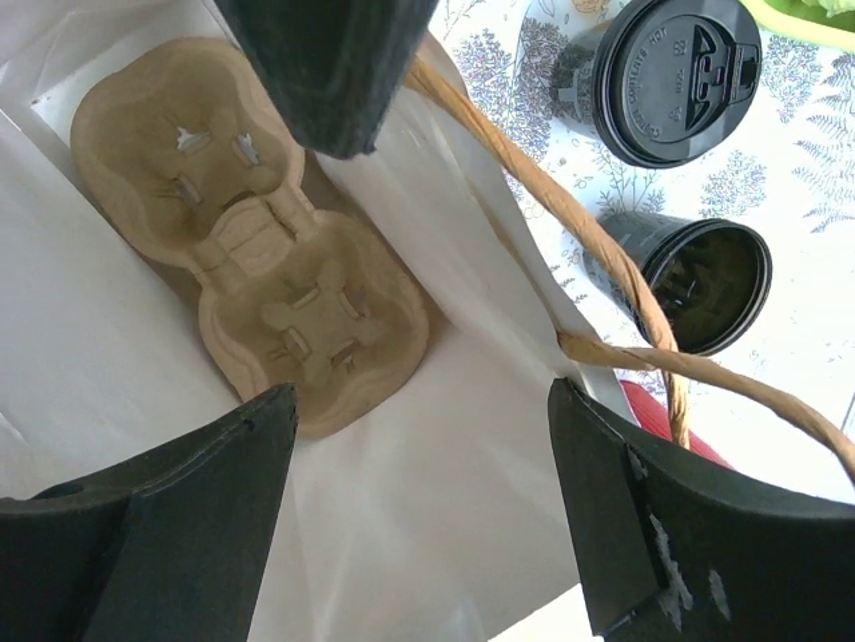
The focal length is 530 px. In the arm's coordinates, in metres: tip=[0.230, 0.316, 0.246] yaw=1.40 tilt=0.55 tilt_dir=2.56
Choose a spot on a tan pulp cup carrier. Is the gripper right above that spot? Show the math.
Tan pulp cup carrier: at (221, 194)
Spot straight below the gripper: (367, 276)
Error right in the picture ≈ -0.067 m
Error up in the picture ≈ 0.040 m
Picture right, in the arm's axes = (cos(yaw), sin(yaw)) = (cos(1.40), sin(1.40)) = (0.170, 0.985)
Picture up, in the arm's axes = (-sin(yaw), cos(yaw)) = (-0.985, 0.170)
Move = error right * picture right + error up * picture up = -0.067 * (0.170, 0.985) + 0.040 * (-0.985, 0.170) = (-0.051, -0.059) m
New position = tip + move = (0.230, 0.316) + (-0.051, -0.059) = (0.179, 0.257) m
Length of the move = sqrt((-0.051)^2 + (-0.059)^2) = 0.078 m
Lined up (within 0.02 m)? 0.078 >= 0.02, so no
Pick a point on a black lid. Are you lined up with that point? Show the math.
Black lid: at (677, 60)
Spot straight below the gripper: (367, 276)
Error right in the picture ≈ 0.161 m
Error up in the picture ≈ 0.102 m
Picture right, in the arm's axes = (cos(yaw), sin(yaw)) = (cos(1.40), sin(1.40)) = (0.170, 0.985)
Picture up, in the arm's axes = (-sin(yaw), cos(yaw)) = (-0.985, 0.170)
Move = error right * picture right + error up * picture up = 0.161 * (0.170, 0.985) + 0.102 * (-0.985, 0.170) = (-0.073, 0.176) m
New position = tip + move = (0.230, 0.316) + (-0.073, 0.176) = (0.157, 0.492) m
Length of the move = sqrt((-0.073)^2 + 0.176^2) = 0.191 m
Lined up (within 0.02 m)? 0.191 >= 0.02, so no
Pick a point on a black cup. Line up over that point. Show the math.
Black cup: at (704, 268)
Spot straight below the gripper: (367, 276)
Error right in the picture ≈ 0.241 m
Error up in the picture ≈ -0.022 m
Picture right, in the arm's axes = (cos(yaw), sin(yaw)) = (cos(1.40), sin(1.40)) = (0.170, 0.985)
Picture up, in the arm's axes = (-sin(yaw), cos(yaw)) = (-0.985, 0.170)
Move = error right * picture right + error up * picture up = 0.241 * (0.170, 0.985) + (-0.022) * (-0.985, 0.170) = (0.063, 0.234) m
New position = tip + move = (0.230, 0.316) + (0.063, 0.234) = (0.293, 0.550) m
Length of the move = sqrt(0.063^2 + 0.234^2) = 0.242 m
Lined up to begin with (within 0.02 m)? 0.242 >= 0.02, so no
